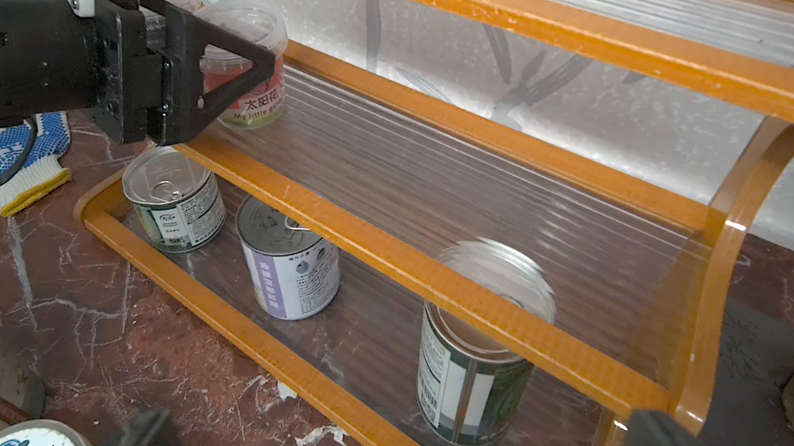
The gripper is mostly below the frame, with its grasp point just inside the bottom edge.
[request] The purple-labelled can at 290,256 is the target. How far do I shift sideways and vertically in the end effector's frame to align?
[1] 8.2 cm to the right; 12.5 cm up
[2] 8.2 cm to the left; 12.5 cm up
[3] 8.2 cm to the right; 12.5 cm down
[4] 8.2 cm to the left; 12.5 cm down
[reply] 4
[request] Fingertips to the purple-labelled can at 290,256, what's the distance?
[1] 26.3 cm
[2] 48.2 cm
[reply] 1
